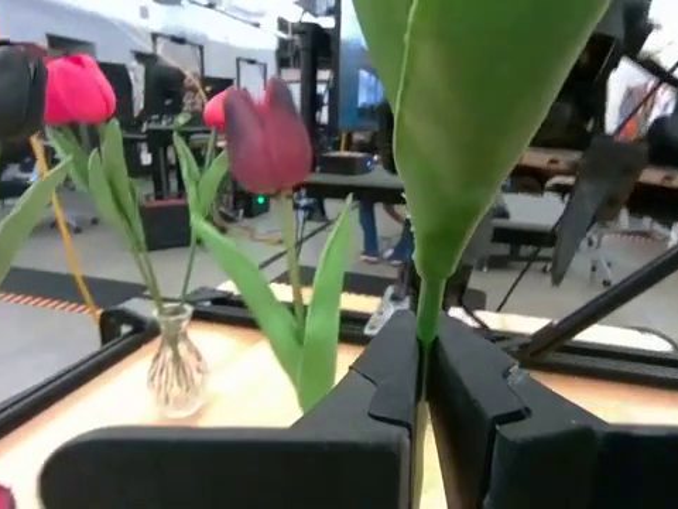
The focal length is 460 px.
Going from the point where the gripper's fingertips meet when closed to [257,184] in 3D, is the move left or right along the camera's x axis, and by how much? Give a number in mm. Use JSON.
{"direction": "left", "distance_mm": 54}

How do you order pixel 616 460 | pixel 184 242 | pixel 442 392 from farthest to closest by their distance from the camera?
pixel 184 242
pixel 442 392
pixel 616 460

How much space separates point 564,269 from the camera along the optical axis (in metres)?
0.210

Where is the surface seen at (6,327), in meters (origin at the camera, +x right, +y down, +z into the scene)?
(-1.882, 0.414, 2.730)

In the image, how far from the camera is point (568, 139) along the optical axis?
24.5 cm

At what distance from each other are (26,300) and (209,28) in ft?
11.419

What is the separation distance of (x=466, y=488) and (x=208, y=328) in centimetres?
65.4

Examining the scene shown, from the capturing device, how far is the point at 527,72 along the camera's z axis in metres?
0.067

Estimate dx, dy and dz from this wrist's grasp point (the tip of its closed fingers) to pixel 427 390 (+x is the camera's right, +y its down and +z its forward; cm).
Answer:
(0.0, 0.8, -1.4)

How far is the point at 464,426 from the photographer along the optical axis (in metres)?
0.071

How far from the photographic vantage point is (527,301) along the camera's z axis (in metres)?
3.115

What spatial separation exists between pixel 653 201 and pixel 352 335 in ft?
1.484

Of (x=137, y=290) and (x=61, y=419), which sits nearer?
(x=61, y=419)

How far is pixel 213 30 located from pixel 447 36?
19.014 ft

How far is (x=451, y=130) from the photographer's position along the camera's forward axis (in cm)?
7.4

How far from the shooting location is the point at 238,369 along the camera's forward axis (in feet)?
1.897

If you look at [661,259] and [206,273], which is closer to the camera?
[661,259]

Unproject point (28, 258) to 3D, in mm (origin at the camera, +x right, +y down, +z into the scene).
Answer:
(-2502, 30, 3888)

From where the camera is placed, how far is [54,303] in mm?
3058

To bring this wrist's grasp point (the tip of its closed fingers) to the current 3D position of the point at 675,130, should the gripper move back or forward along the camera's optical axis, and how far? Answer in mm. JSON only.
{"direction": "forward", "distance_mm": 108}

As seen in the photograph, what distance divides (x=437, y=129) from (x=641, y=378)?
0.618 meters

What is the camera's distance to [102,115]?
0.361m

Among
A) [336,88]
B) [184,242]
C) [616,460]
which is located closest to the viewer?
[616,460]

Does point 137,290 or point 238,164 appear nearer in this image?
point 238,164

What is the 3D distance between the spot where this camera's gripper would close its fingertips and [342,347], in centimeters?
54.0

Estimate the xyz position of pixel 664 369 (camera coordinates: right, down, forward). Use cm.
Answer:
(42.0, 14.9, 55.3)

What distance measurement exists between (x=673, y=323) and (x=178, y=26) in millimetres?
5328
